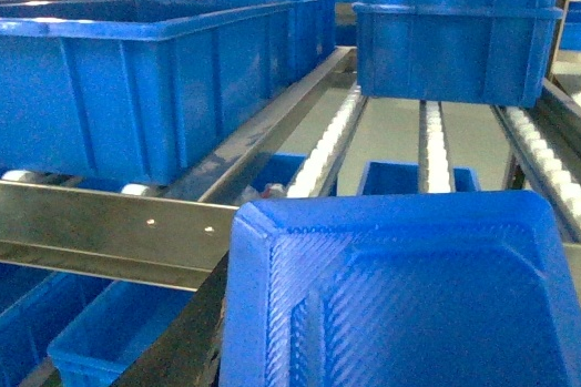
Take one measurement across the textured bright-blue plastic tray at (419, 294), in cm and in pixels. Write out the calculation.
Physical size ≈ 5.0 cm
Endpoints: (226, 294), (574, 294)
Size in pixels = 574 − 226 = 348 px
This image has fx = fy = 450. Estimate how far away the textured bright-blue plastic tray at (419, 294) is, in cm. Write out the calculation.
Depth = focal length × physical size ÷ size in pixels = 450 × 5.0 ÷ 348 = 6.5 cm
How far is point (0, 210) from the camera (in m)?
0.446
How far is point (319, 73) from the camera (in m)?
0.934
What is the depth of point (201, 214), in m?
0.407
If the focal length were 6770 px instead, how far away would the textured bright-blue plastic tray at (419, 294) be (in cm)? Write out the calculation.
Depth = focal length × physical size ÷ size in pixels = 6770 × 5.0 ÷ 348 = 97.3 cm
